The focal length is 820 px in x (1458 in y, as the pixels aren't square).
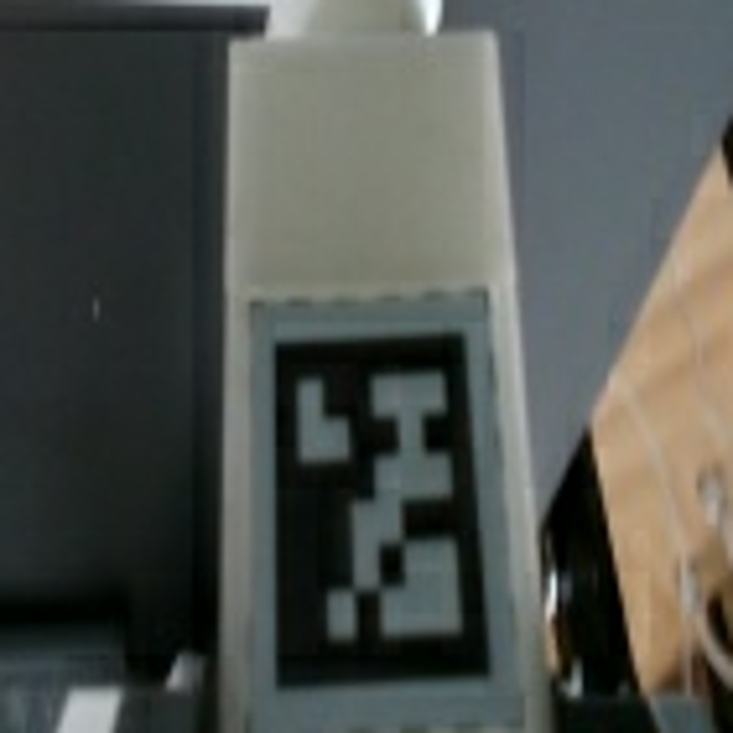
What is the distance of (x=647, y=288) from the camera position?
0.416 meters

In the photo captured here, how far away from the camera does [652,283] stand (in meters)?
0.413

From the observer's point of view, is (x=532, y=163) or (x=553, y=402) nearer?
(x=532, y=163)

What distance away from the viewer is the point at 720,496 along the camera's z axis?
7.553ft

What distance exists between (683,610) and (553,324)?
2.405 meters

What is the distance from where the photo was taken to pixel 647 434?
6.923ft

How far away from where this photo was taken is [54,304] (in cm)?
36.0

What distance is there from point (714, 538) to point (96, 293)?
237.7cm

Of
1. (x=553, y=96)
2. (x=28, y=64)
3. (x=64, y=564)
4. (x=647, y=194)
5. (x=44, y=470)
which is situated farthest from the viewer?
(x=64, y=564)

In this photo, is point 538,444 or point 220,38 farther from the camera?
point 538,444

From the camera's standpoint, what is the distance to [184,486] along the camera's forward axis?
45.6cm

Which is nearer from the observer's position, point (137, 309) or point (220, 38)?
point (220, 38)

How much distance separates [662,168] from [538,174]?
5.7 centimetres

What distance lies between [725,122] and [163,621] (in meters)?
0.373

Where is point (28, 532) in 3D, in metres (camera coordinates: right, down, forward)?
(-0.191, 0.053, 0.458)

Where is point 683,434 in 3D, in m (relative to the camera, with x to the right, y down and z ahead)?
(0.803, 0.095, 2.139)

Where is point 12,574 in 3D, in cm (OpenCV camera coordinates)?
(-20.9, 6.9, 48.1)

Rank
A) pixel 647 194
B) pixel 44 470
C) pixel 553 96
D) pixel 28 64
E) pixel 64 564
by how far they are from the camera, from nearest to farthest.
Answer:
pixel 28 64 < pixel 553 96 < pixel 647 194 < pixel 44 470 < pixel 64 564

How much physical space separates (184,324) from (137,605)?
18.4 cm

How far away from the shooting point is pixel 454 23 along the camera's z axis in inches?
12.16

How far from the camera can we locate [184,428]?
1.399ft

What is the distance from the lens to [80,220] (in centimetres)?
33.6

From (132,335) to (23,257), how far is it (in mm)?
54
